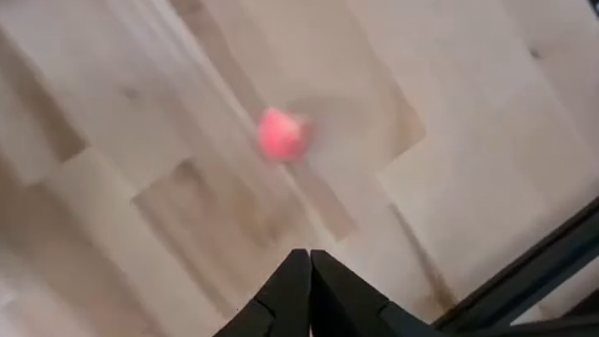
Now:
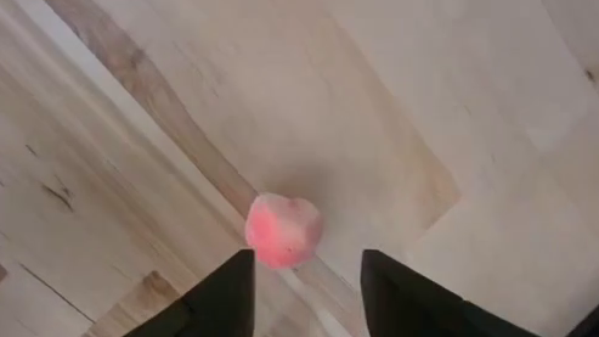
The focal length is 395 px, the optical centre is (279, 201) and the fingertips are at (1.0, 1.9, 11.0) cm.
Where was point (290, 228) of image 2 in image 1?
[288, 124]
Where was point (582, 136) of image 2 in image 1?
[528, 104]
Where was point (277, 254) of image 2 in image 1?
[277, 149]
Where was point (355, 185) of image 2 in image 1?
[342, 116]
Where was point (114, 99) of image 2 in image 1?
[179, 33]
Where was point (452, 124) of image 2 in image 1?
[422, 82]
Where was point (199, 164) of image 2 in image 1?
[231, 84]
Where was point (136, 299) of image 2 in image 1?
[173, 178]
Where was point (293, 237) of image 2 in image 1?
[290, 134]
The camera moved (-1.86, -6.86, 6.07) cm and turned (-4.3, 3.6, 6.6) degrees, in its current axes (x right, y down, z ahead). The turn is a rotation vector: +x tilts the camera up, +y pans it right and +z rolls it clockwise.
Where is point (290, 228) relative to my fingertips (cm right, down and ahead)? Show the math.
Match in image 1: (288, 124)
Lens distortion: small
Without the rotation = (288, 124) rotated by (4.3, -3.6, -6.6) degrees = (252, 94)
Disparity in y = 94 − 228 = -134 px
Pixels from centre = 94 − 201 = -107 px
Depth = (focal length × move down − pixels from centre × move ahead) / disparity = (395 × (-6.86) − (-107) × 6.07) / (-134) = (-2709.7 − (-649.49)) / (-134) = -2060.21 / (-134) = 15.4 cm
Right of the camera = (x − centre x) × depth / focal length = (290 − 279) × 15.4 / 395 = 0.4 cm
Down from the camera = (y − centre y) × depth / focal length = (228 − 201) × 15.4 / 395 = 1.1 cm
From the fingertips = (right, down, depth) − fingertips = (0.4, 1.1, 15.4) − (1.0, 1.9, 11.0) = (-0.6, -0.8, 4.4) cm
Between the fingers? no
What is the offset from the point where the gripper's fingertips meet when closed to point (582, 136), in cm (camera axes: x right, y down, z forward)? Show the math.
Match in image 1: (528, 104)
Lens distortion: small
Without the rotation = (528, 104) rotated by (4.3, -3.6, -6.6) degrees = (486, 50)
Disparity in x = 486 − 582 = -96 px
Pixels from centre = 486 − 279 = 207 px
Depth = (focal length × move right − pixels from centre × move ahead) / disparity = (395 × (-1.86) − 207 × 6.07) / (-96) = (-734.7 − 1256.49) / (-96) = -1991.19 / (-96) = 20.7 cm
Right of the camera ≈ 16.1 cm
Down from the camera ≈ -3.4 cm
From the fingertips = (right, down, depth) − fingertips = (16.1, -3.4, 20.7) − (1.0, 1.9, 11.0) = (15.1, -5.3, 9.7) cm
Between the fingers? no
